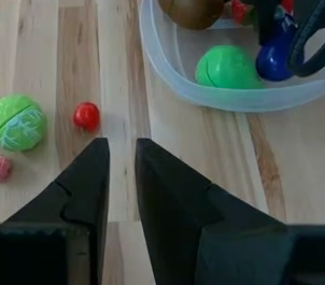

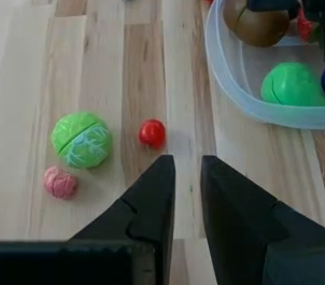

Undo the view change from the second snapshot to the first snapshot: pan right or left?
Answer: Left
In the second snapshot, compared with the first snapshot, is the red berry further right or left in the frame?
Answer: Right
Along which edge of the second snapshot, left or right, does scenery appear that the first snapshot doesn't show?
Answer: Left
